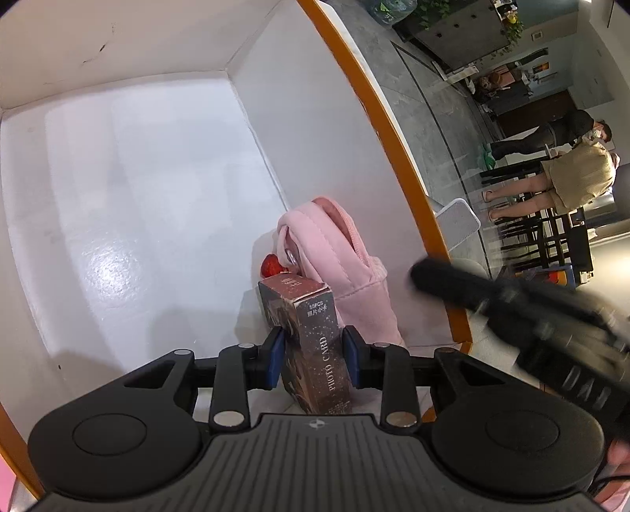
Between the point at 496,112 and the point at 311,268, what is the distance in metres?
5.203

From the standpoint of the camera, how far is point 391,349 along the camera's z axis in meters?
0.103

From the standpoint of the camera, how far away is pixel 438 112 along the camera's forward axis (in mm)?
1910

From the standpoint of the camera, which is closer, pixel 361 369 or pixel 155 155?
pixel 361 369

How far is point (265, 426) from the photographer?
0.188 feet

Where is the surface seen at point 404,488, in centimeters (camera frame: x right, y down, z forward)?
(1.6, 3.9, 3.8)

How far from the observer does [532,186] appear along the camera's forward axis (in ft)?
6.177

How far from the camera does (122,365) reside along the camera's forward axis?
5.15 inches

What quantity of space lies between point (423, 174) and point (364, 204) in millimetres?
1366

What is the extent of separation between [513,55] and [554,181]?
218.0cm

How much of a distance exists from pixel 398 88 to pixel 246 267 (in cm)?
173.4

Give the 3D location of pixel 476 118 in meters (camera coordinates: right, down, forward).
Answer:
(2.074, -1.868, 3.057)

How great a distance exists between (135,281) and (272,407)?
11.9 cm

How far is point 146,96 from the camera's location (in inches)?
6.36

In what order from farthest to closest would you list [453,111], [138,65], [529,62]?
[529,62], [453,111], [138,65]

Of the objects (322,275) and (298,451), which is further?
(322,275)

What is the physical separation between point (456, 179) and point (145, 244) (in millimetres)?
1990

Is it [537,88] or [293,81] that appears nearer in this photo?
[293,81]

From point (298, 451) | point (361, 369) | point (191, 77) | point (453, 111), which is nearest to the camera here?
point (298, 451)

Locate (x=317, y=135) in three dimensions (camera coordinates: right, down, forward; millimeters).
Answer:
(1, -82, 176)

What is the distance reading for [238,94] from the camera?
0.215 m

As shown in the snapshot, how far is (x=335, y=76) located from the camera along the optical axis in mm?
154

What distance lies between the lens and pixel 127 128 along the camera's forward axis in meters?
0.151
